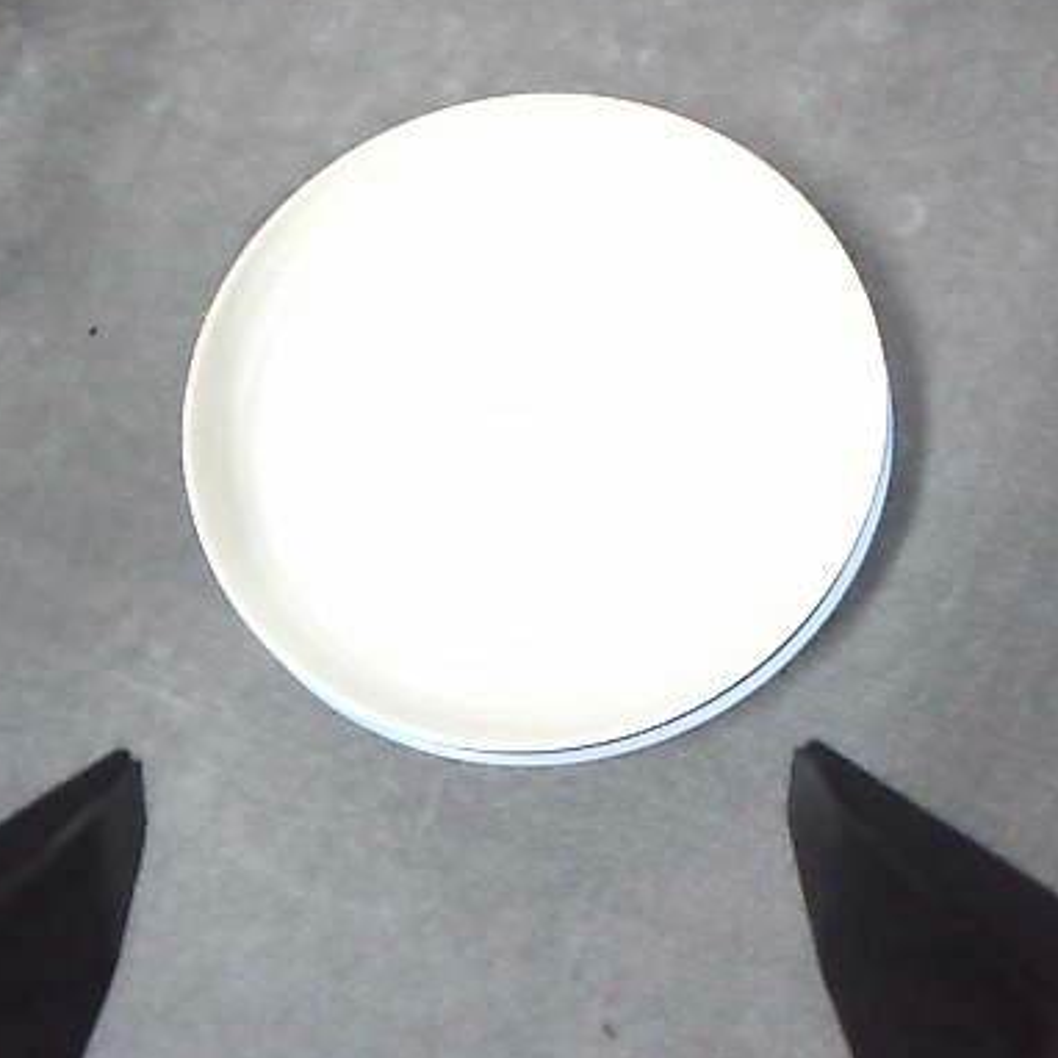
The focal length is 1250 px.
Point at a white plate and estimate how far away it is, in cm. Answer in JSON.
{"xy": [541, 411], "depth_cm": 39.1}
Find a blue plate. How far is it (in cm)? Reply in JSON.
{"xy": [854, 544], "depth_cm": 33.4}
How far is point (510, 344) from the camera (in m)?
0.401
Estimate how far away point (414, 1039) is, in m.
0.330
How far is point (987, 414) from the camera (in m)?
0.368
